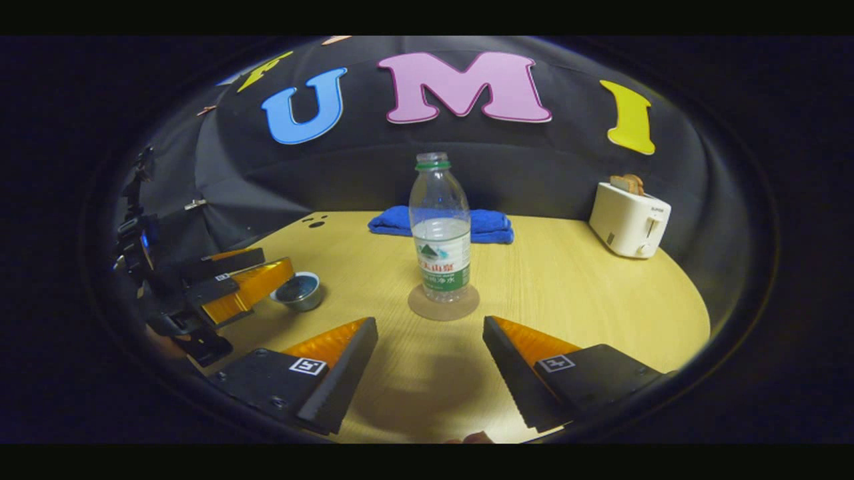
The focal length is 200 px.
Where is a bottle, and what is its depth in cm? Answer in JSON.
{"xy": [440, 217], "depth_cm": 19.3}
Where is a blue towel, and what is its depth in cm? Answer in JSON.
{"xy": [490, 224], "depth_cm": 43.4}
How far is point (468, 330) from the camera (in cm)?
22.4
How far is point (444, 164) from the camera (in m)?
0.174
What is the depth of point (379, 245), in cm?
43.1
